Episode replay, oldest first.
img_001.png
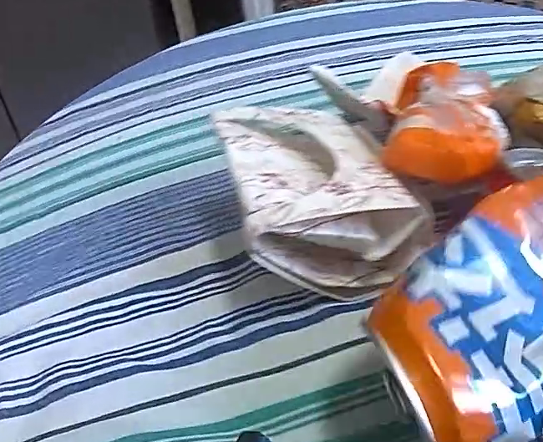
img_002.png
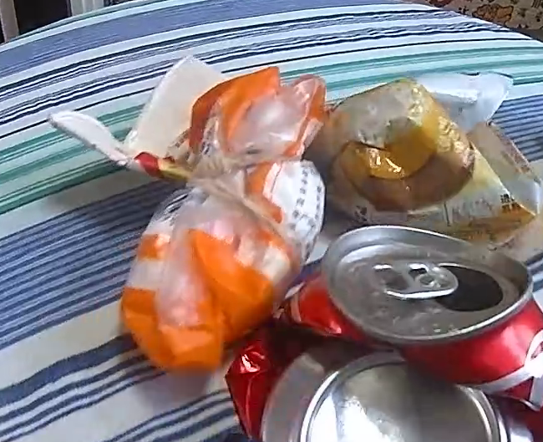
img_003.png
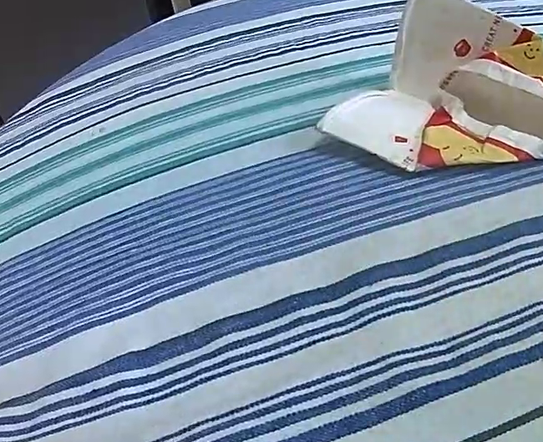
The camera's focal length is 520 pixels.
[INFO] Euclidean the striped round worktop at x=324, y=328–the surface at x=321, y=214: 5 cm
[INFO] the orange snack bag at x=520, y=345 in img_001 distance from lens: 11 cm
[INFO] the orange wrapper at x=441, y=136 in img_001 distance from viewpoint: 19 cm
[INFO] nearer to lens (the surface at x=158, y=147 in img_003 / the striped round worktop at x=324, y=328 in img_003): the striped round worktop at x=324, y=328 in img_003
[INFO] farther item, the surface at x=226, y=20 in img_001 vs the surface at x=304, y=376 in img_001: the surface at x=226, y=20 in img_001
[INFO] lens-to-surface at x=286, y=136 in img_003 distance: 21 cm
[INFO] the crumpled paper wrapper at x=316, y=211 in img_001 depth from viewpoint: 17 cm
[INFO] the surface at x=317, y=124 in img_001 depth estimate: 21 cm
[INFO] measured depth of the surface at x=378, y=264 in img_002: 13 cm
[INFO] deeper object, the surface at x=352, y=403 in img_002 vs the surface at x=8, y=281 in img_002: the surface at x=8, y=281 in img_002
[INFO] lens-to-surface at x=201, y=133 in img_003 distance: 23 cm
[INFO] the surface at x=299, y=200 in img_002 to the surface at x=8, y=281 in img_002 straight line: 12 cm
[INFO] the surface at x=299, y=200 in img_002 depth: 15 cm
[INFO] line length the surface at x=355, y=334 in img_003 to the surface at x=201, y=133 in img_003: 13 cm
